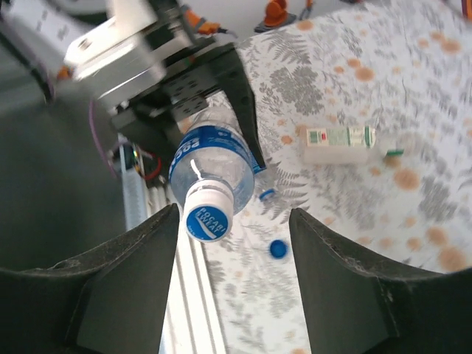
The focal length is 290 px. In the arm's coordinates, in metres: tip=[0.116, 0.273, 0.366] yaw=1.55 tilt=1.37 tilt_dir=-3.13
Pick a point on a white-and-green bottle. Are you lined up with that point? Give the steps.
White-and-green bottle: at (342, 144)
Spot straight below the gripper: (268, 295)
Gap right in the picture: about 0.140 m
Gap up in the picture: about 0.233 m
Picture right, in the arm's axes = (cos(yaw), sin(yaw)) = (cos(1.55), sin(1.55)) = (0.021, 1.000)
Picture up, in the arm's axes = (-sin(yaw), cos(yaw)) = (-1.000, 0.021)
Move = gap right * picture right + gap up * picture up = 0.140 * (0.021, 1.000) + 0.233 * (-1.000, 0.021) = (-0.230, 0.145) m
New position = tip + move = (0.116, 0.273) + (-0.230, 0.145) = (-0.114, 0.418) m
Distance to move = sqrt((-0.230)^2 + 0.145^2) = 0.272 m
Lined up (within 0.02 m)? 0.272 >= 0.02, so no
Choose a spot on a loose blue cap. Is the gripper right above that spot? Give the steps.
Loose blue cap: at (278, 249)
Spot straight below the gripper: (268, 295)
Gap right in the picture: about 0.020 m
Gap up in the picture: about 0.069 m
Picture right, in the arm's axes = (cos(yaw), sin(yaw)) = (cos(1.55), sin(1.55)) = (0.021, 1.000)
Picture up, in the arm's axes = (-sin(yaw), cos(yaw)) = (-1.000, 0.021)
Move = gap right * picture right + gap up * picture up = 0.020 * (0.021, 1.000) + 0.069 * (-1.000, 0.021) = (-0.069, 0.021) m
New position = tip + move = (0.116, 0.273) + (-0.069, 0.021) = (0.047, 0.294) m
Distance to move = sqrt((-0.069)^2 + 0.021^2) = 0.072 m
Lined up (within 0.02 m)? 0.072 >= 0.02, so no
